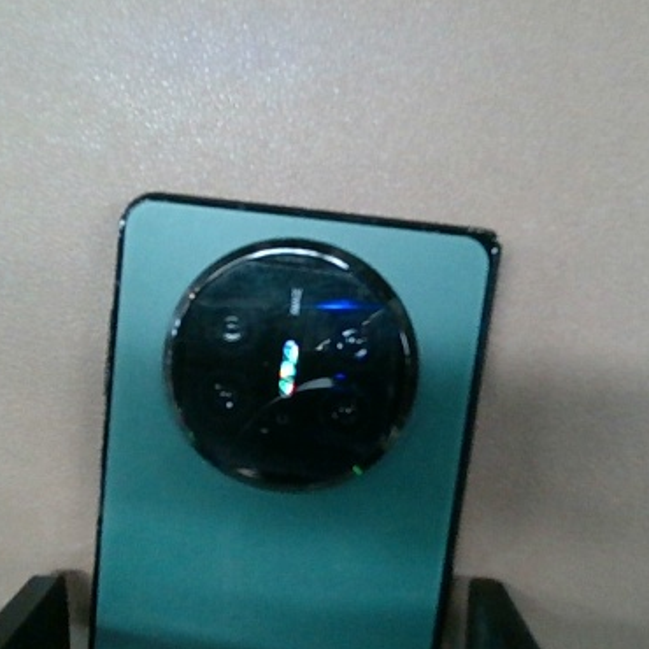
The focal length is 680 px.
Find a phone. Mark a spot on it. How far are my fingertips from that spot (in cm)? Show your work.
Where the fingertips would meet: pixel (273, 597), depth ≈ 16.4 cm
Phone: pixel (297, 351), depth ≈ 12.7 cm
Forward = object depth - fingertip depth = 12.7 - 16.4 = -3.7 cm
Right of the fingertips ≈ 0.7 cm
Down from the fingertips ≈ -5.9 cm
Straight-line distance = √(forward² + right² + down²) = √((-3.7)² + 0.7² + (-5.9)²) = 7.0 cm
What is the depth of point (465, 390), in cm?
13.1
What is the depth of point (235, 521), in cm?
13.6
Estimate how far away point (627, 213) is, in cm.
13.2
